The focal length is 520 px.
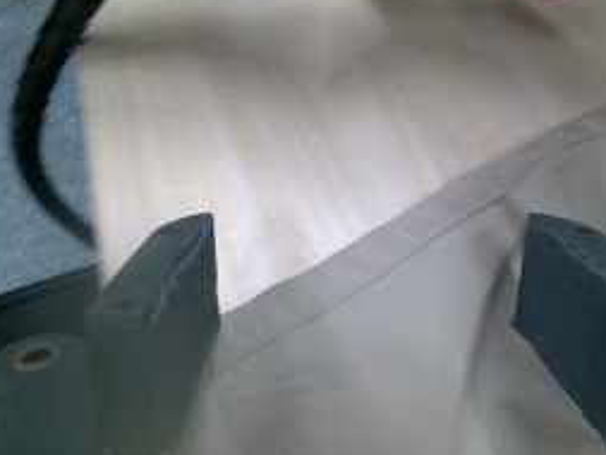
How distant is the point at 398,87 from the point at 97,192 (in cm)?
8.7

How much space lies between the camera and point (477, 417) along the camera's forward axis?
102mm

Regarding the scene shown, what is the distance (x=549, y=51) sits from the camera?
0.472 ft

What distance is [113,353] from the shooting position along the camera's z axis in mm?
70

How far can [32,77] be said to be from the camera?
0.595ft

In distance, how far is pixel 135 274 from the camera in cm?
8.0

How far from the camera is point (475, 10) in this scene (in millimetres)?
155

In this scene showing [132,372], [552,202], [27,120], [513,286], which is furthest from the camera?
[27,120]

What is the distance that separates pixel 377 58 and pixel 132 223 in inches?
3.26

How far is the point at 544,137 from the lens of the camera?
13.0 centimetres

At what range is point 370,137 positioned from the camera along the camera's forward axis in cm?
13.7

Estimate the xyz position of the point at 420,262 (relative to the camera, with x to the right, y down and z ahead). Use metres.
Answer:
(0.027, 0.008, 0.119)

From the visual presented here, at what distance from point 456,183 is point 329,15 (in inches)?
2.83

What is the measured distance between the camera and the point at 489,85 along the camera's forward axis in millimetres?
141

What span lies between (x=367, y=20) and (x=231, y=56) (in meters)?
0.043

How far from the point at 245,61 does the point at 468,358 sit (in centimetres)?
10.5

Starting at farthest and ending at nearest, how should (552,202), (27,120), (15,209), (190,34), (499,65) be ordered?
(15,209) → (27,120) → (190,34) → (499,65) → (552,202)

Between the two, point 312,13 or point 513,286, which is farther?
point 312,13

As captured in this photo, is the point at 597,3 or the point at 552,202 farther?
the point at 597,3

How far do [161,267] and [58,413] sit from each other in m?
0.027

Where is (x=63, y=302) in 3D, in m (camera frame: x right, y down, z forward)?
(-0.123, 0.039, 0.271)

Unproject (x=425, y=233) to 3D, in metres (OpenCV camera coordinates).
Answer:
(0.029, 0.001, 0.122)

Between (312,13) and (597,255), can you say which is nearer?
(597,255)
